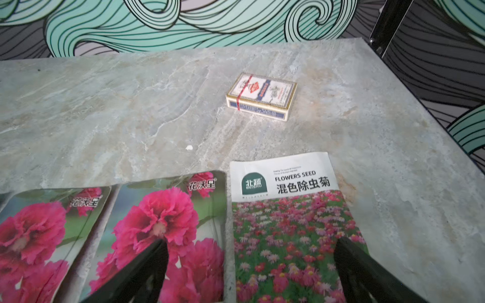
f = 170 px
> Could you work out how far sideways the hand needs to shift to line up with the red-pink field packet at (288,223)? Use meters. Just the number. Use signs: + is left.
-0.039
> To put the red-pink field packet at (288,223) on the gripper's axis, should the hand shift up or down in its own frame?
down
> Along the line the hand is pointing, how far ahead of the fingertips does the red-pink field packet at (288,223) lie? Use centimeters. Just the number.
5.1
